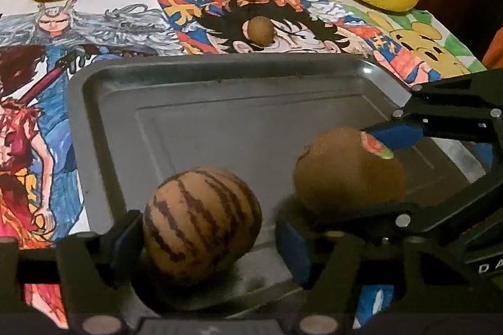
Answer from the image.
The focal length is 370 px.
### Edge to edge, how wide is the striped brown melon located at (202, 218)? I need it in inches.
roughly 2.0 in

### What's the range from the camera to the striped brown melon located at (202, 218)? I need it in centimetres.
roughly 13.8 cm

